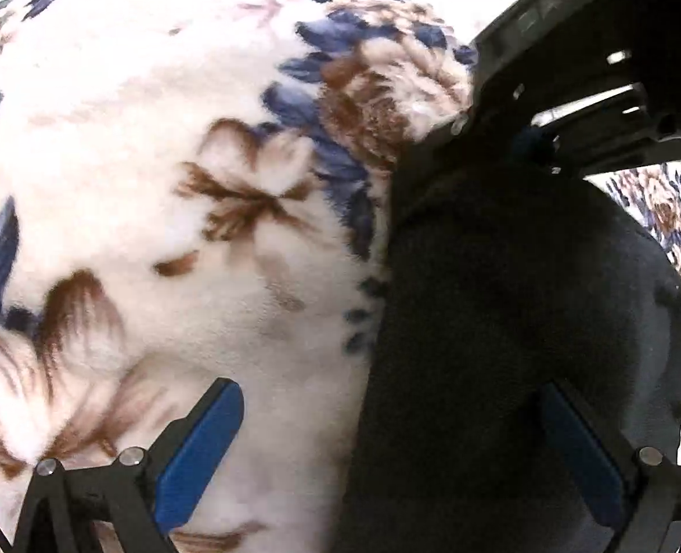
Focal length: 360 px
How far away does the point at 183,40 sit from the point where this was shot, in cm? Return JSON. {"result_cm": 12.6}
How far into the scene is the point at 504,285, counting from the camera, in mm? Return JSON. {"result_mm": 111}
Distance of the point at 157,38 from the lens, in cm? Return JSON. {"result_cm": 12.3}
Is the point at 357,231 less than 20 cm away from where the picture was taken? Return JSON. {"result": true}
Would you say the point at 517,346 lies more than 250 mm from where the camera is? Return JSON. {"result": false}
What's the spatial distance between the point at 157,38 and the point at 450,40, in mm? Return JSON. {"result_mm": 168}
